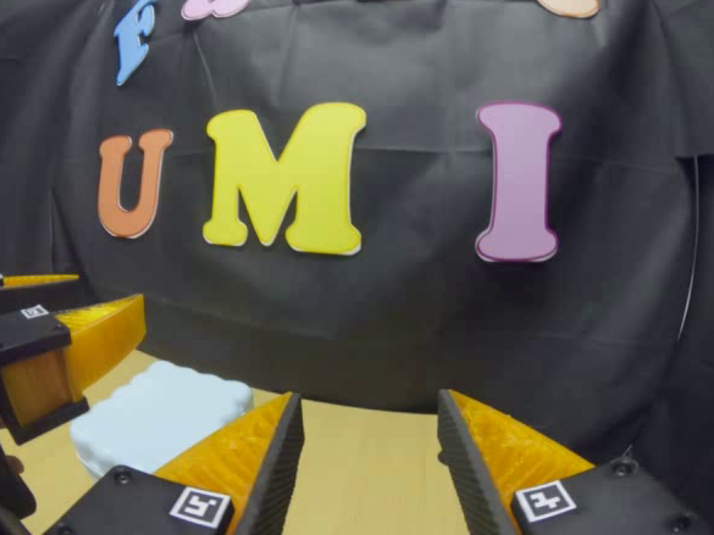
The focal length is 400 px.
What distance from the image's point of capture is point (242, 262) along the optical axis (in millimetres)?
843

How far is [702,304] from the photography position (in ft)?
2.099

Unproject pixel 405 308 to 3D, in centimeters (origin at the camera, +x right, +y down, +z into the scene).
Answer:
(9.5, 9.0, 77.1)

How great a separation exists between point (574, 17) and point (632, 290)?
66.7cm

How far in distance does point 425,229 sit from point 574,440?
665mm

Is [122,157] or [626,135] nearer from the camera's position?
[626,135]

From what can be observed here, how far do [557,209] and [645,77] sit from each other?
16.86 inches

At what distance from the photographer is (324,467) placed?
636 mm

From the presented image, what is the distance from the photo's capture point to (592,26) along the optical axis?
0.586 meters

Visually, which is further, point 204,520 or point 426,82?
point 426,82

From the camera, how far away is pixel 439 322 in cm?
76.5

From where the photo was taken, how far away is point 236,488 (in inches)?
3.38

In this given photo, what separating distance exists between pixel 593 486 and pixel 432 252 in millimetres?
676

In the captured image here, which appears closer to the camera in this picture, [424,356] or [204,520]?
[204,520]

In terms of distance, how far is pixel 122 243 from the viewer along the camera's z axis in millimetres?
965

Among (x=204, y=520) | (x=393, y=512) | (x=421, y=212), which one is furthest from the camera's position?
(x=421, y=212)

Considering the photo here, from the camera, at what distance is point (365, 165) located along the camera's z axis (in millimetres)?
742

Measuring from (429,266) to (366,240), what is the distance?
132 mm

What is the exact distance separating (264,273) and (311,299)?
121mm

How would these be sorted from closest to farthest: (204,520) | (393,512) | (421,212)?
1. (204,520)
2. (393,512)
3. (421,212)

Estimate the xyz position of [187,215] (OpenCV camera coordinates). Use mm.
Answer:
(-395, -140, 869)

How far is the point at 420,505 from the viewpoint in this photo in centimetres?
53.5

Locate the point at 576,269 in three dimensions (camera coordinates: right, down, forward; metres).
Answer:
(0.425, 0.004, 0.695)
